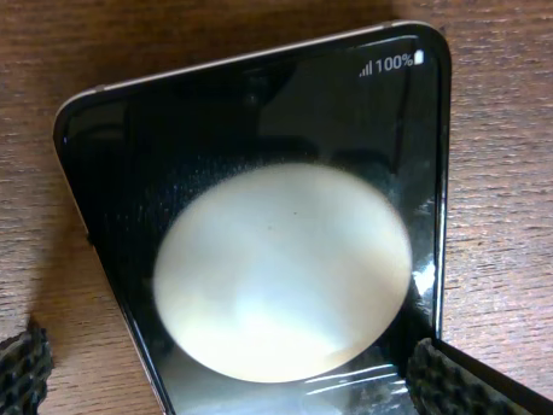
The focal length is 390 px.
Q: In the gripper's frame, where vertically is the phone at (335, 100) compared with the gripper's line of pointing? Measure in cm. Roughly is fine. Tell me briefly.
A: Moving 6 centimeters up aligns it.
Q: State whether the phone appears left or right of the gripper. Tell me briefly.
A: My answer: right.
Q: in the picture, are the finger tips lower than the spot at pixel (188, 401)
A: No.
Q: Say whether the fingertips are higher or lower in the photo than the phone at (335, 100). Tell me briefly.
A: In the photo, the fingertips appear lower than the phone at (335, 100).
